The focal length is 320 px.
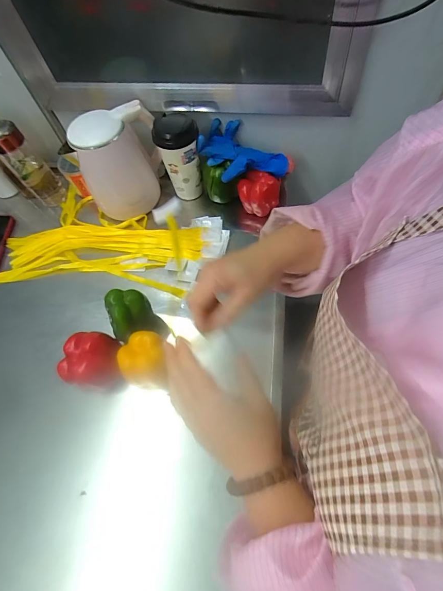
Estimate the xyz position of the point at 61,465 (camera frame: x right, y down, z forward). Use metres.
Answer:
(-0.249, 0.260, 0.559)

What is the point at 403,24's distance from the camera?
413 mm

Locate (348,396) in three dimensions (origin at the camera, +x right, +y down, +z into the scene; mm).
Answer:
(94, 70, 239)

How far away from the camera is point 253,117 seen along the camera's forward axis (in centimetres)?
62.2

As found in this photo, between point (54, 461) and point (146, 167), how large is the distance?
1.913 feet

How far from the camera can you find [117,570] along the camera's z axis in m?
0.498

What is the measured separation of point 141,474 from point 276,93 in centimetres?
68.6

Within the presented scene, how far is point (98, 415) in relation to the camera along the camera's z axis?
1.911 ft

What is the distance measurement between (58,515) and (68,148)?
23.71 inches

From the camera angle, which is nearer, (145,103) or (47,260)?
(145,103)

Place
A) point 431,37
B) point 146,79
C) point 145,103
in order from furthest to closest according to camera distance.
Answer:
point 146,79, point 145,103, point 431,37

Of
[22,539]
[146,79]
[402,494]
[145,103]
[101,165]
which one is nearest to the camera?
[402,494]

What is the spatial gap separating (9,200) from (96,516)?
715 mm

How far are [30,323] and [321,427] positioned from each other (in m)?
0.587

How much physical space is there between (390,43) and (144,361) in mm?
623

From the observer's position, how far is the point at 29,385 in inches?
23.72

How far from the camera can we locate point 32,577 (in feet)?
1.680

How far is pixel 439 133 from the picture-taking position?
0.676 ft

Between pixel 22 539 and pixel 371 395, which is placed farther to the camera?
pixel 22 539

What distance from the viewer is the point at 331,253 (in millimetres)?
367

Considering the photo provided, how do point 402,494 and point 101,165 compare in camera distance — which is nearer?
point 402,494

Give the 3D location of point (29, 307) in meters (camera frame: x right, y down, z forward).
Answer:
(-0.376, 0.014, 0.664)

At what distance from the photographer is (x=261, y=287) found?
37.0 cm
